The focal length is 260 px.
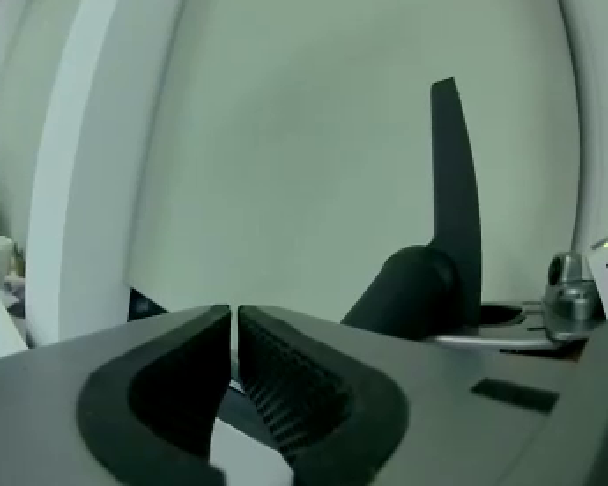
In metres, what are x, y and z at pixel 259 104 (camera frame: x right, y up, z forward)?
(-0.070, 0.246, 0.427)

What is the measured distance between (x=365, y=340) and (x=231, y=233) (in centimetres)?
39.7

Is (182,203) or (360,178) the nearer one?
(360,178)

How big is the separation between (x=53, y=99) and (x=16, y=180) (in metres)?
0.582

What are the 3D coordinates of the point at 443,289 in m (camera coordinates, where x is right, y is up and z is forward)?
(0.079, -0.028, 0.154)

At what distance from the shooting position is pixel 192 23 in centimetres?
44.3

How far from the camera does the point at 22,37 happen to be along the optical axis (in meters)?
0.619

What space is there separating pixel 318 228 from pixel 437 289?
0.914ft

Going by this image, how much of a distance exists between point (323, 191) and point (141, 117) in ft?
1.355

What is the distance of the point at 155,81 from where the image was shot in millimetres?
446

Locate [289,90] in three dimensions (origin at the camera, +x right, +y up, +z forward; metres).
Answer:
(-0.014, 0.261, 0.413)

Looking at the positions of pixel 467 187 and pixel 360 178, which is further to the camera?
pixel 360 178

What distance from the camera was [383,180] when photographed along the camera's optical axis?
39.7 centimetres

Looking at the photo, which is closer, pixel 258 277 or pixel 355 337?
pixel 355 337

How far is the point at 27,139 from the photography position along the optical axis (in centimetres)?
56.9

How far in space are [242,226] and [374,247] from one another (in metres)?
0.215

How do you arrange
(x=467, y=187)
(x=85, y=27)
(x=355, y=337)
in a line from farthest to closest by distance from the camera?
(x=85, y=27) → (x=467, y=187) → (x=355, y=337)

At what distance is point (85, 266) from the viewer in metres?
0.432

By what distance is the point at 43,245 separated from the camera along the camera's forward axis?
0.387m

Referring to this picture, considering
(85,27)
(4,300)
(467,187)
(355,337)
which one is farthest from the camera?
(4,300)

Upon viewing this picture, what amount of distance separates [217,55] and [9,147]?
103.5cm

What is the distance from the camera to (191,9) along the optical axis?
0.441 m

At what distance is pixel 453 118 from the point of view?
0.161 m
